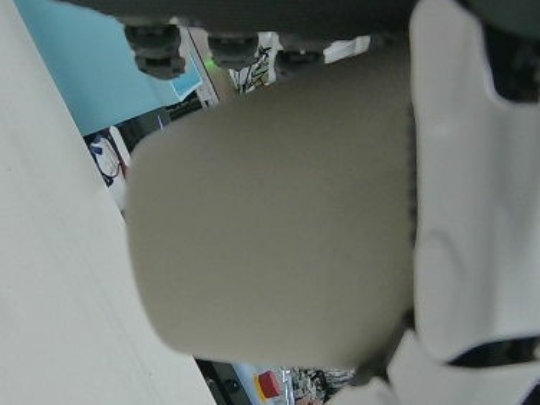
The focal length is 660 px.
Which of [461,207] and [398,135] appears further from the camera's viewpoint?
[398,135]

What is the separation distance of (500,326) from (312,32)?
4.7 centimetres

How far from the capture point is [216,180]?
0.112 m

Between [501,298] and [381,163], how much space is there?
0.106ft

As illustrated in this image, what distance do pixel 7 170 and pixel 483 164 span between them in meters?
0.386

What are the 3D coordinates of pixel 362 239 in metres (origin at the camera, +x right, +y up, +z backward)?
(0.014, -0.006, -0.104)

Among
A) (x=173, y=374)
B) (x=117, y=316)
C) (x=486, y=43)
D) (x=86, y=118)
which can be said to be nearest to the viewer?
(x=486, y=43)

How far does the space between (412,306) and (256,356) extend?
33 millimetres

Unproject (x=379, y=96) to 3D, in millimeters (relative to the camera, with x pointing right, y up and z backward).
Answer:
(17, 17, -107)

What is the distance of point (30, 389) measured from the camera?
0.339 m

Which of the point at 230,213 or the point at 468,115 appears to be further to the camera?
the point at 230,213

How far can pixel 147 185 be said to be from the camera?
11.9cm

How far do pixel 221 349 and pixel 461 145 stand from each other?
0.066 metres

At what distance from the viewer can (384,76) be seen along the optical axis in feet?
0.359

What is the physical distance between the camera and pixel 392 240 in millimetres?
104

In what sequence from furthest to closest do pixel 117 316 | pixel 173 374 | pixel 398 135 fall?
pixel 173 374 → pixel 117 316 → pixel 398 135

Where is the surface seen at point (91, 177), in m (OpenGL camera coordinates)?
(-0.148, 0.021, -0.543)

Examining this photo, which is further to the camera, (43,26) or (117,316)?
(43,26)

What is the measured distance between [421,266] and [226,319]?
0.145ft

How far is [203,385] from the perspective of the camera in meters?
0.601

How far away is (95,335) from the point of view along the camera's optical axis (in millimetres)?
436

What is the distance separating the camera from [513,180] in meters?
0.075

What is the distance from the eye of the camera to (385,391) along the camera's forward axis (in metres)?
0.101
